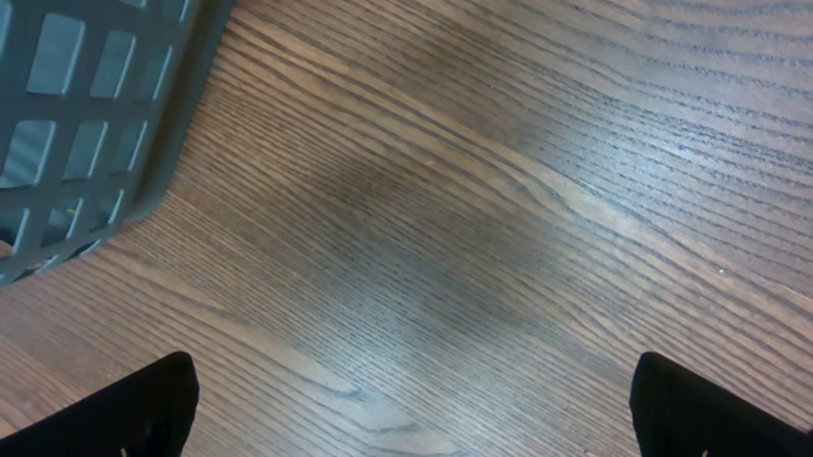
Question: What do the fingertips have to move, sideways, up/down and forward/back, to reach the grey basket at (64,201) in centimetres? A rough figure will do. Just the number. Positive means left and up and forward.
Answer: [15, 1, 9]

